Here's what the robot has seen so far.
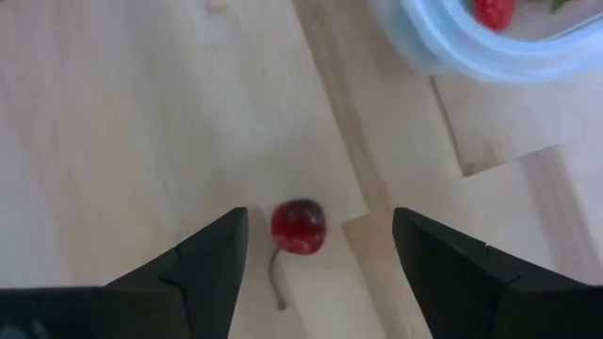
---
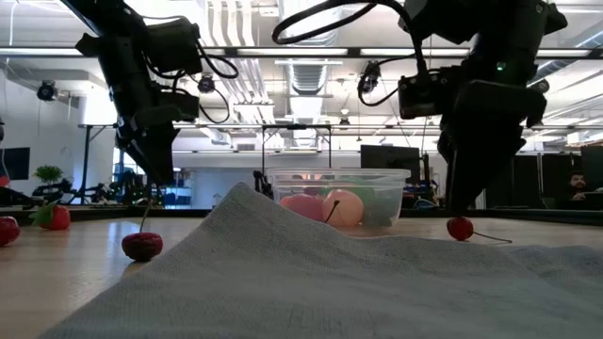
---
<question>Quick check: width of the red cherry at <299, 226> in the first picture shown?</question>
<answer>About 2.3 cm.</answer>
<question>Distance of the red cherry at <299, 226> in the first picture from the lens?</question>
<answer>About 12.4 cm.</answer>
